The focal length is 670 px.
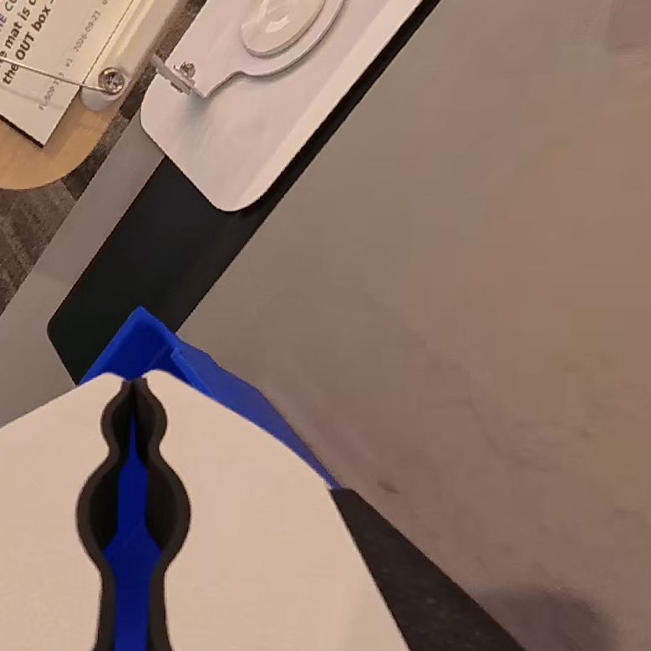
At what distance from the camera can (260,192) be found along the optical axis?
0.43 m

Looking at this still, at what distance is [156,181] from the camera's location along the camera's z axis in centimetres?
49.1

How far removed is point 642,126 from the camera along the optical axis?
0.34m

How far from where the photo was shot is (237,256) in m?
0.43

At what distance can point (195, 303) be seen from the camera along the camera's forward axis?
1.429ft

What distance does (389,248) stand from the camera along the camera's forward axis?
378mm

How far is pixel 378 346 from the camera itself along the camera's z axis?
1.187ft

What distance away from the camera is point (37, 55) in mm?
303
